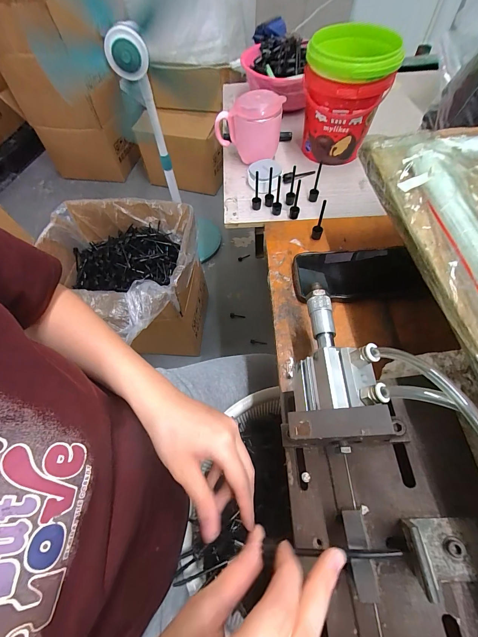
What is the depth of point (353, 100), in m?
0.416
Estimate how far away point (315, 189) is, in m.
0.443
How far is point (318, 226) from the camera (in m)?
0.395
